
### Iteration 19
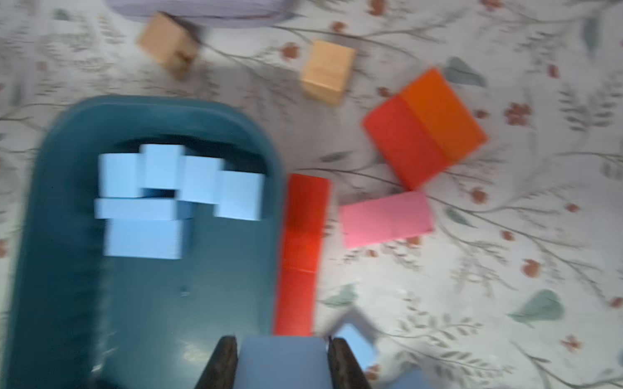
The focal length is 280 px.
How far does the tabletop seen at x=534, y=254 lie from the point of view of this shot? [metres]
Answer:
0.208 m
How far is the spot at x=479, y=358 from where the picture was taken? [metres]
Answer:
0.204 m
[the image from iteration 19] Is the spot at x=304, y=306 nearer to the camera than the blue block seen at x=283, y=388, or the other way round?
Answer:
The blue block seen at x=283, y=388
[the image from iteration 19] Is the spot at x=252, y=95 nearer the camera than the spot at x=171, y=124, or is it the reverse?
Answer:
The spot at x=171, y=124

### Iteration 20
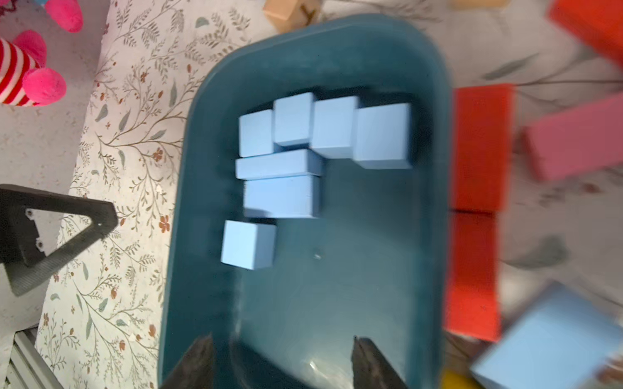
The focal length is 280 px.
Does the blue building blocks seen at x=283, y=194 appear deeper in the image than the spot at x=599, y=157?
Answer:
Yes

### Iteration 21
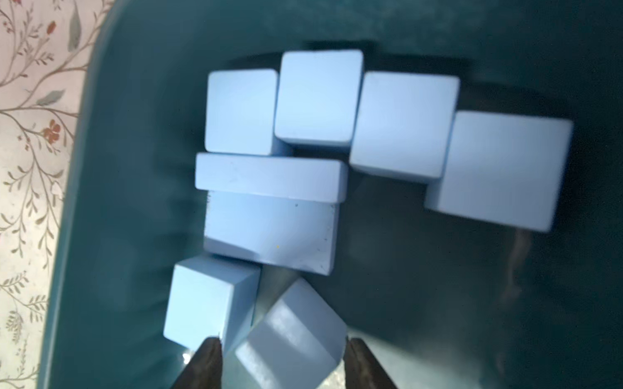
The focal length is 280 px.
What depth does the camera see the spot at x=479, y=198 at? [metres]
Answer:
0.092 m
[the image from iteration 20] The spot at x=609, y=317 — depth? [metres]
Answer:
0.137 m

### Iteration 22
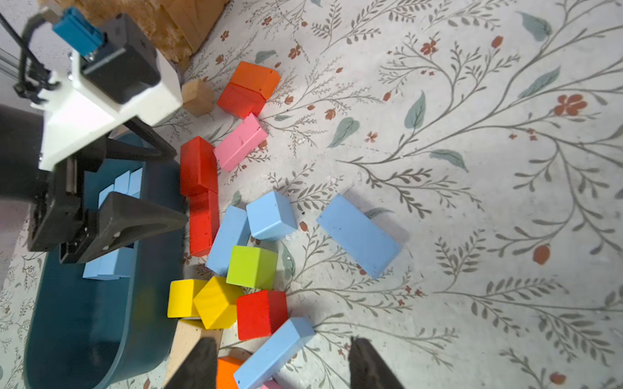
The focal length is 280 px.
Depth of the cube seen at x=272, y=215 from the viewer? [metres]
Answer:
0.230 m

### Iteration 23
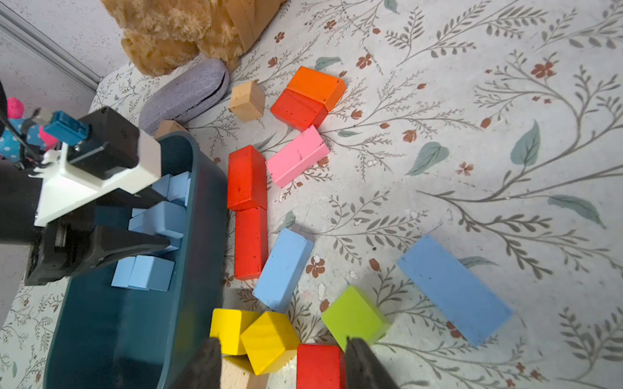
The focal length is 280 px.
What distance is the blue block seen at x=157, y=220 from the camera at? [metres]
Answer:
0.283 m
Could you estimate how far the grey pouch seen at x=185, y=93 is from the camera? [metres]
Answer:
0.355 m
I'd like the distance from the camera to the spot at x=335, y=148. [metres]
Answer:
0.272 m

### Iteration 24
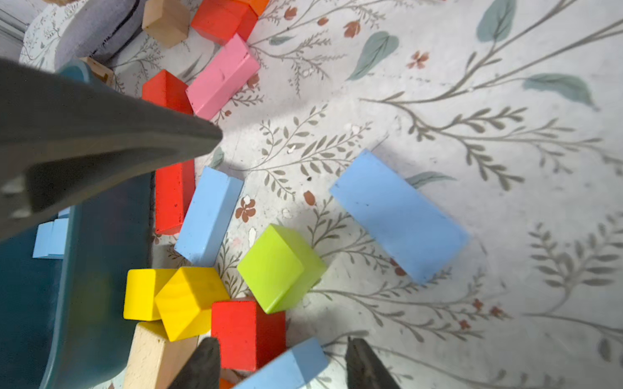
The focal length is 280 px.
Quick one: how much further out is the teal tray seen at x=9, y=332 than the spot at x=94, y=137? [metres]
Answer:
0.158 m
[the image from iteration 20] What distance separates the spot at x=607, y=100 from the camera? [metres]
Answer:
0.145 m
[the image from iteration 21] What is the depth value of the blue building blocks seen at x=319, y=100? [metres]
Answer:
0.101 m
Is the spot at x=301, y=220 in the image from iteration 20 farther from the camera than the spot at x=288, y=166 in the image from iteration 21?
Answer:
Yes
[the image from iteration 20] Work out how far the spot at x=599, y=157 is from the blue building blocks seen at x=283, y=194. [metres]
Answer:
0.167 m
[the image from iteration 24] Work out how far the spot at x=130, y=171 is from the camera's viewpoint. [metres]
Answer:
0.097 m
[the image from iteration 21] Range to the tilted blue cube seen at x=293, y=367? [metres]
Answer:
0.099 m
